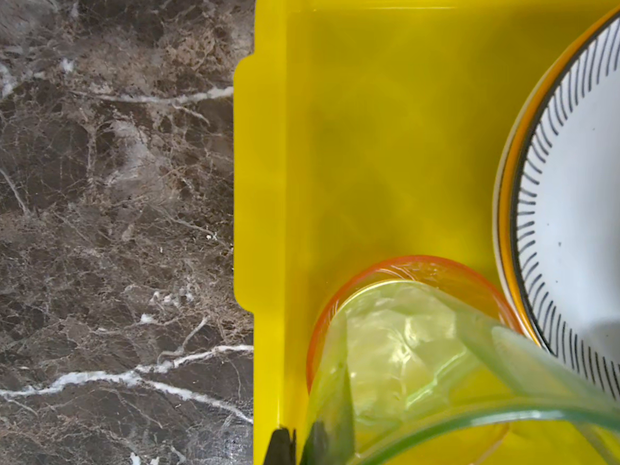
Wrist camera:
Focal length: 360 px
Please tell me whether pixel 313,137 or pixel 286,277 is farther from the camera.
Pixel 313,137.
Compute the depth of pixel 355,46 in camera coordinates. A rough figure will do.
22cm.
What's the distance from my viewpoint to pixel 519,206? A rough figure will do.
16cm.
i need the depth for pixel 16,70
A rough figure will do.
24cm.
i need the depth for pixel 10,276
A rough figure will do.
24cm.
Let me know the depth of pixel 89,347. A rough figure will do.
24cm.
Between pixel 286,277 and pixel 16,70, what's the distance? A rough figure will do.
24cm.
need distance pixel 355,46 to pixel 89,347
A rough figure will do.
25cm.
